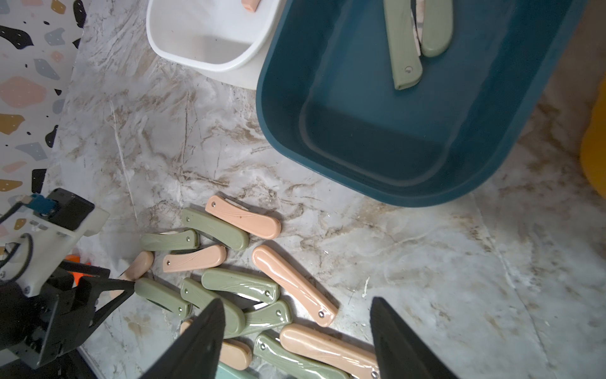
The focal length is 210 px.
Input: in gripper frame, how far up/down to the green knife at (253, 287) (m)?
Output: down: 0.10
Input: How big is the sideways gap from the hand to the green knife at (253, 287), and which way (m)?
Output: left: 0.05
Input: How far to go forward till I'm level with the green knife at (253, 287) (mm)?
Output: 92
